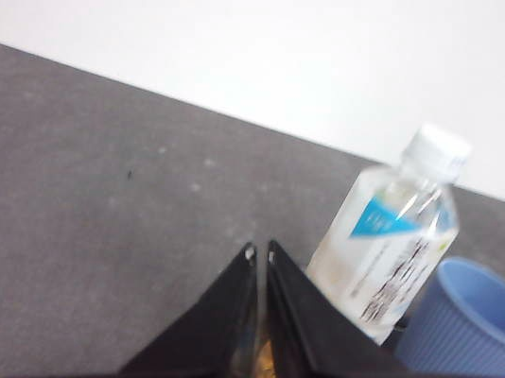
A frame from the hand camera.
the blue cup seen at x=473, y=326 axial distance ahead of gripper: 0.122 meters.
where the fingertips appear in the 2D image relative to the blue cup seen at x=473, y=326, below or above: Above.
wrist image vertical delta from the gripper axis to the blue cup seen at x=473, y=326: Down by 0.137 meters.
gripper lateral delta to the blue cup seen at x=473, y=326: Right by 0.138 meters.
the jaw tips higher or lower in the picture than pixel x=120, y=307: Higher.
